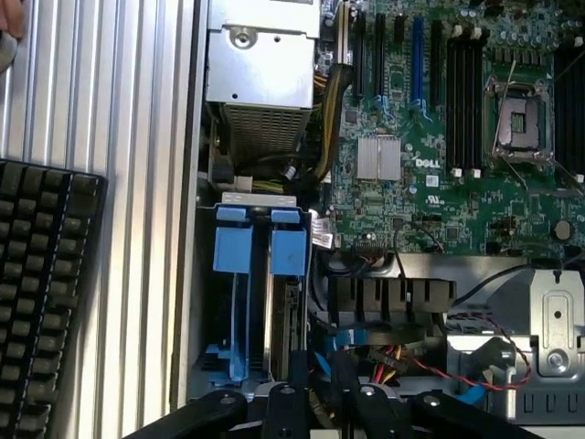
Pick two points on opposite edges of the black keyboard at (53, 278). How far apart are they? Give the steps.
Physical span ≈ 21.0 cm
Endpoints: (53, 168), (53, 404)
Apparent span = 404 - 168 = 236 px
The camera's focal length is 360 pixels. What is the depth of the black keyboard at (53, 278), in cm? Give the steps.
Depth = focal length × physical span / apparent span = 360 × 21.0 / 236 = 32.0 cm
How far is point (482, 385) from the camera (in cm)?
22.6
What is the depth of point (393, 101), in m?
0.365
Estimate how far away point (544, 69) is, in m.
0.384
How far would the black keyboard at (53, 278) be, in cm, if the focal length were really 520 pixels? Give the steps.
Depth = focal length × physical span / apparent span = 520 × 21.0 / 236 = 46.3 cm
